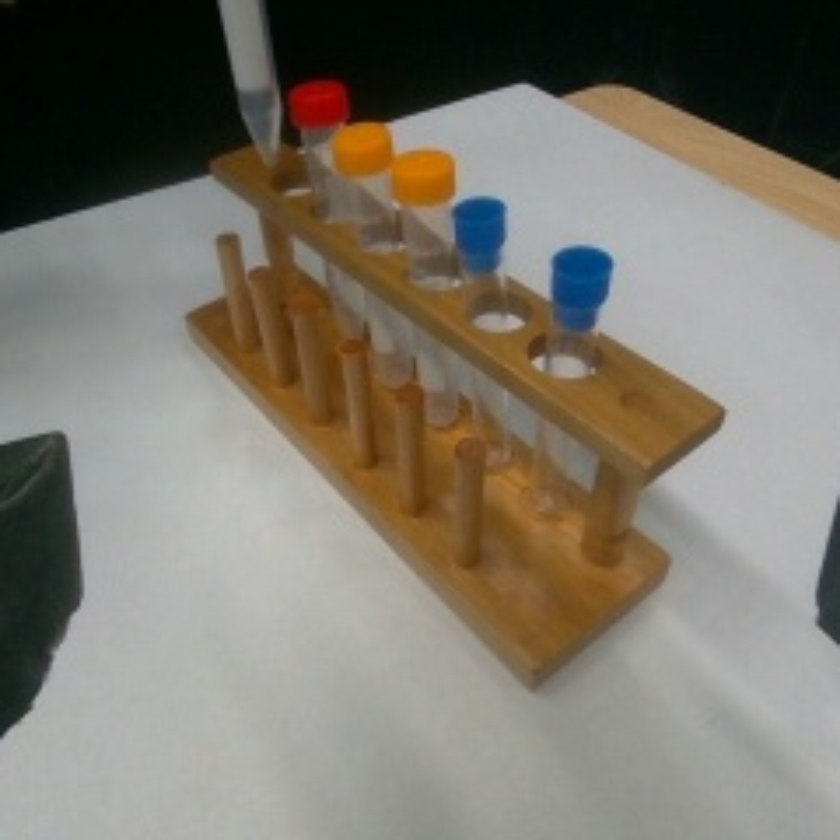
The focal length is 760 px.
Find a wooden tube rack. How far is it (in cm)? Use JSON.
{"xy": [558, 572], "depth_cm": 26.0}
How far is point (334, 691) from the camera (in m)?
0.25
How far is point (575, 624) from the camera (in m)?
0.24
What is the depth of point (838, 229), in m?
0.46
